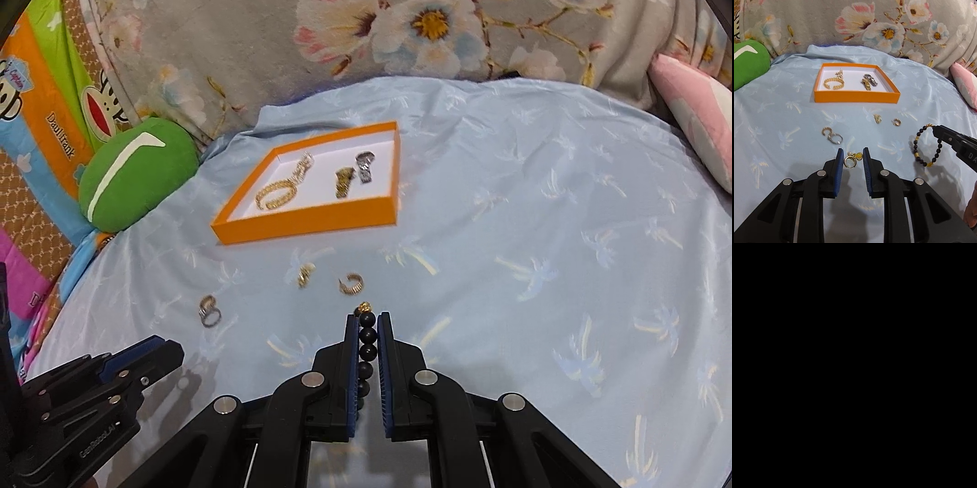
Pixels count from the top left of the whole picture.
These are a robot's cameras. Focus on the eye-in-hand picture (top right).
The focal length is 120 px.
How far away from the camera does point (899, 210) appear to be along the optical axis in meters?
0.042

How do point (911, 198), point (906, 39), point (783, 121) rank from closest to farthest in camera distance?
point (911, 198), point (783, 121), point (906, 39)

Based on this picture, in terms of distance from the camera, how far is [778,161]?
14.0cm

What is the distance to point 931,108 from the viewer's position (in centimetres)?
29.8

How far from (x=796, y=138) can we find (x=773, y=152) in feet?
0.158

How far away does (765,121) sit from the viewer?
0.189 meters

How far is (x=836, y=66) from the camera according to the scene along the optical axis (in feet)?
1.254

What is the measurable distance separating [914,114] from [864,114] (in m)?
0.133

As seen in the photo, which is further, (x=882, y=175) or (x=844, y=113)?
(x=844, y=113)

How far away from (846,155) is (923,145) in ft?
0.499

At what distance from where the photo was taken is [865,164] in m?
0.096

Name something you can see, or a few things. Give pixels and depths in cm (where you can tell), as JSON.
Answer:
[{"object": "black bead bracelet", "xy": [927, 146]}, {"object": "orange tray", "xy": [856, 97], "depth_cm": 25.6}, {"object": "floral blanket", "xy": [871, 28], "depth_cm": 41.3}, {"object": "green cushion", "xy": [738, 67]}, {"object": "silver ring", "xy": [833, 135]}, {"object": "pink pillow", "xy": [970, 90]}]

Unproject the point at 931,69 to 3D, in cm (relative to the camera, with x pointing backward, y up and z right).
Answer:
(-54.9, 32.3, 47.8)

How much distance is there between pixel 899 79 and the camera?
15.38 inches

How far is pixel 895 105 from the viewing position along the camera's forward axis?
0.280 meters

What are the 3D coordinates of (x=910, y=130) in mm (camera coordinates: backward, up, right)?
(-222, -19, 115)

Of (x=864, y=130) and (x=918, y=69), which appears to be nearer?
(x=864, y=130)

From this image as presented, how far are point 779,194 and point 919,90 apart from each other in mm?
453
